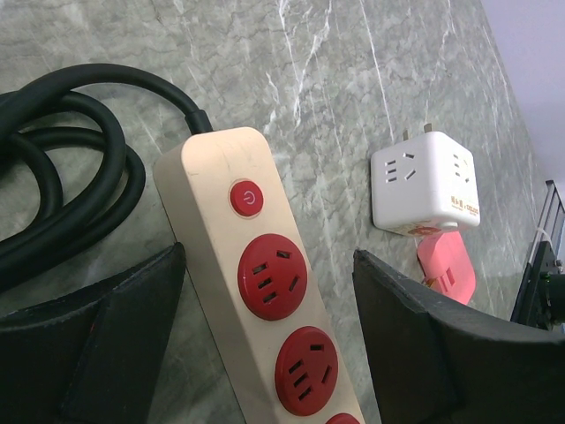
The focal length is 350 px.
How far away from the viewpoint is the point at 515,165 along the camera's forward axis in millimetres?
509

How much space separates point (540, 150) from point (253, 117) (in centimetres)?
64.9

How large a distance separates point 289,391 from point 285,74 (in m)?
0.181

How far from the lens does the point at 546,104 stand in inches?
22.95

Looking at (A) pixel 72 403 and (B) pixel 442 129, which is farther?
(B) pixel 442 129

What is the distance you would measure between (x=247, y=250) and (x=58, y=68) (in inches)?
4.12

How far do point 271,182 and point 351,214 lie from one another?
100 millimetres

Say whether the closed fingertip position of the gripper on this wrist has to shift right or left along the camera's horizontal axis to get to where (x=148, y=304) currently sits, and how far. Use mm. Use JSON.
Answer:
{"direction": "left", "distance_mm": 37}

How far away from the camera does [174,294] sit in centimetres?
13.8

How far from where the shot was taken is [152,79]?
0.152 m

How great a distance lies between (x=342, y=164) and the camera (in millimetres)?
243

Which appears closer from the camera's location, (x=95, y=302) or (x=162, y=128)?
(x=95, y=302)

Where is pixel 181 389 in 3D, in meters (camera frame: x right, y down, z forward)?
(-0.042, 0.074, 0.145)

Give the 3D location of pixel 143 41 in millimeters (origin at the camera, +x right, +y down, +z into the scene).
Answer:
(-65, -82, 162)

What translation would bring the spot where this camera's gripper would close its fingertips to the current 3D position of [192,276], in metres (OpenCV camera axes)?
(-0.034, 0.010, 0.004)

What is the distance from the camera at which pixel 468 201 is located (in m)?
0.227

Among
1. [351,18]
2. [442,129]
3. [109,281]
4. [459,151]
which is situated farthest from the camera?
[442,129]

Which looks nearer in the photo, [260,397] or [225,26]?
[260,397]

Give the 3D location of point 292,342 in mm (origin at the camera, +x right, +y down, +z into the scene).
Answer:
(5, 54, 145)

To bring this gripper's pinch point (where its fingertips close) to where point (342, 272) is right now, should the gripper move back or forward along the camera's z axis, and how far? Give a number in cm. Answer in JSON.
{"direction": "forward", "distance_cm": 7.3}

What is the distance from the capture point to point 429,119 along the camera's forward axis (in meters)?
0.346

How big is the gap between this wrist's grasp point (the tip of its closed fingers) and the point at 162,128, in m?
0.076

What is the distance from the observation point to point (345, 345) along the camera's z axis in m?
0.213

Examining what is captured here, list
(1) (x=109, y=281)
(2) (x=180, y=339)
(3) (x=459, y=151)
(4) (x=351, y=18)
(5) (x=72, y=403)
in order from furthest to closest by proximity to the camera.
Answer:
(4) (x=351, y=18), (3) (x=459, y=151), (2) (x=180, y=339), (1) (x=109, y=281), (5) (x=72, y=403)

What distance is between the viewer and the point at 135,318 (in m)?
0.102

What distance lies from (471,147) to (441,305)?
386 mm
